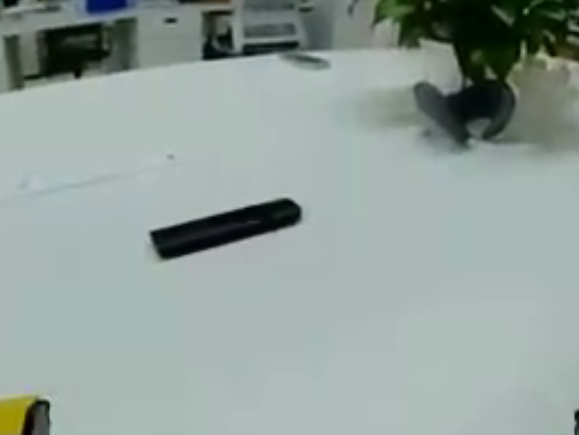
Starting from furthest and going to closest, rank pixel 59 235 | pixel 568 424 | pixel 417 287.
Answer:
pixel 59 235 → pixel 417 287 → pixel 568 424

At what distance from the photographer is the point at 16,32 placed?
6.941 ft

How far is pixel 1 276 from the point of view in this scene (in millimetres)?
383

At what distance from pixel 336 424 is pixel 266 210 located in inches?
9.89

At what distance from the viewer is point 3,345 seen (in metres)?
0.311

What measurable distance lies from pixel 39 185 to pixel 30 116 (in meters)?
0.320

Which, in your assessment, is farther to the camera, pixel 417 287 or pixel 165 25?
pixel 165 25

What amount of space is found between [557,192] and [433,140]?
20.8cm

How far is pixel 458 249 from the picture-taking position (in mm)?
435

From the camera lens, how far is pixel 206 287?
1.279ft

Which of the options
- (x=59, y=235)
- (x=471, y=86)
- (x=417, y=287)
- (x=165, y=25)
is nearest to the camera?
(x=417, y=287)

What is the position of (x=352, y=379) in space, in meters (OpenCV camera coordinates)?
(0.041, 0.109, 0.306)

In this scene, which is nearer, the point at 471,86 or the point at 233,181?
the point at 233,181

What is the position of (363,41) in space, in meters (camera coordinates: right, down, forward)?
(0.421, -0.999, 2.572)

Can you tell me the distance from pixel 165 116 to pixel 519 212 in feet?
1.835

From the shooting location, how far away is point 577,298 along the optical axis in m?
0.362

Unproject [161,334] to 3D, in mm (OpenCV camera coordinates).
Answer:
(-95, 88, 340)

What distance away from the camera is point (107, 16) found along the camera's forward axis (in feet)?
7.893

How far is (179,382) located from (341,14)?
8.800ft

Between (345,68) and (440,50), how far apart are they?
0.342 meters

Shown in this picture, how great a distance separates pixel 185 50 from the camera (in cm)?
256.9

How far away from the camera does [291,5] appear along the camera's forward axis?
105.34 inches

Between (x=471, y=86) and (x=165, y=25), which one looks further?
(x=165, y=25)
